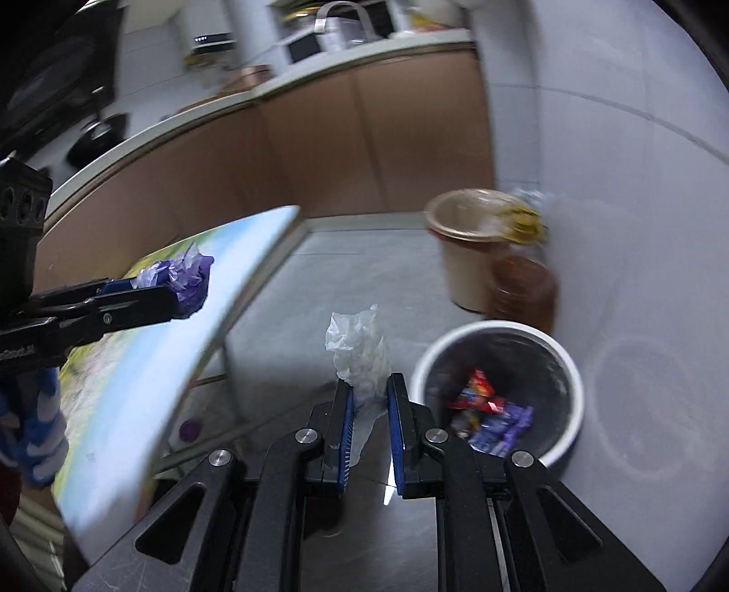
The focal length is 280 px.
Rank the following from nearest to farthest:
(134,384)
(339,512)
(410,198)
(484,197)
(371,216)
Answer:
(134,384)
(339,512)
(484,197)
(410,198)
(371,216)

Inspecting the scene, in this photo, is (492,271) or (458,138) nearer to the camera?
(492,271)

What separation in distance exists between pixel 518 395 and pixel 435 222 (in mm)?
436

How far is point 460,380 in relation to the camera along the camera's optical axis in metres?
0.438

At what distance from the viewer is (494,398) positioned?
43.0cm

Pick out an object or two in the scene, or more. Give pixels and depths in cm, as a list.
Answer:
- purple wrapper (186, 277): 12.0 cm
- white bin (572, 377): 31.0 cm
- crumpled white tissue (357, 346): 10.5 cm

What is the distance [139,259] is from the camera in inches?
24.55

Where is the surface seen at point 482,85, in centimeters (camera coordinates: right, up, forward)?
(36.0, 72.1, 63.3)

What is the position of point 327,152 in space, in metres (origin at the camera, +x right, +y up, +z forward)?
(-0.177, 0.649, 1.021)

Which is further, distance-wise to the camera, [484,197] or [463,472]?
[484,197]

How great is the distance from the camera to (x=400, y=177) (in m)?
1.008

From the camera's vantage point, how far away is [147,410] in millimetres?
198

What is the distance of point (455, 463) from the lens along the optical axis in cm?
6.5

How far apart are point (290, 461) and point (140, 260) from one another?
0.853 meters

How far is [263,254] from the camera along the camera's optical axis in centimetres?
34.0

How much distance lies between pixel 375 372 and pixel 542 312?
0.538 m

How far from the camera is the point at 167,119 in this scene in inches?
22.35

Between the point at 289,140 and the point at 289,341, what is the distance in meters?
0.855
